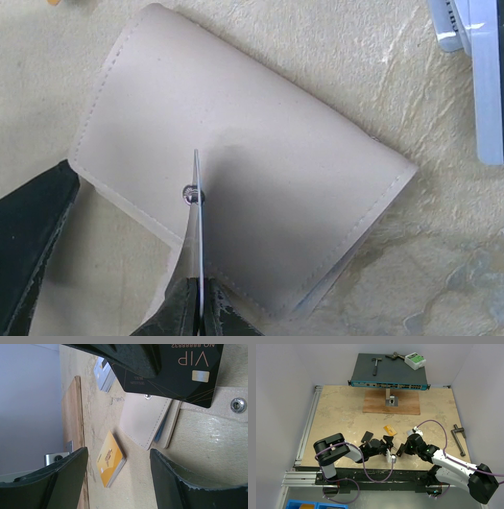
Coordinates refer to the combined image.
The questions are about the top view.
Q: Tell me if the beige card holder near (257, 191) would slide into a 20 centimeters opening without touching the sides.
A: Yes
Q: The beige card holder near (257, 191): how long?
A: 10.9 centimeters
